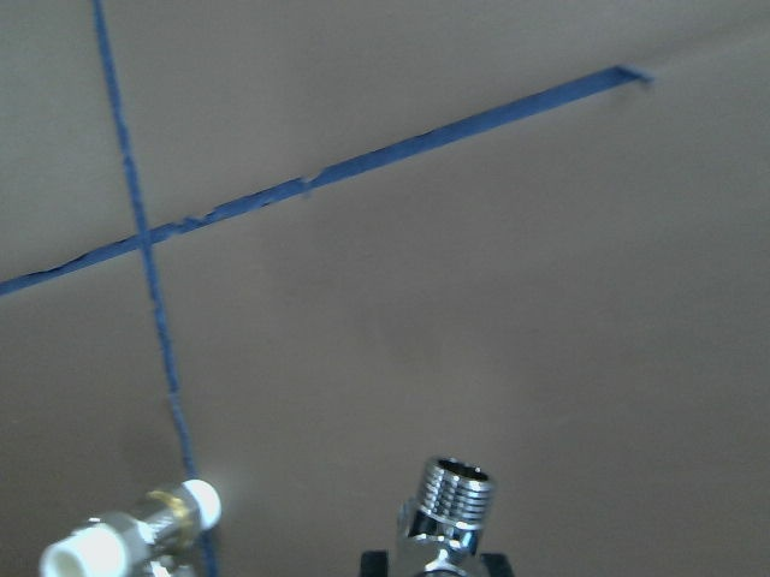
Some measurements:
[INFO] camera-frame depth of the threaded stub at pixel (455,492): 138 millimeters
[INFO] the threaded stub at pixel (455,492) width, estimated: 18 millimeters
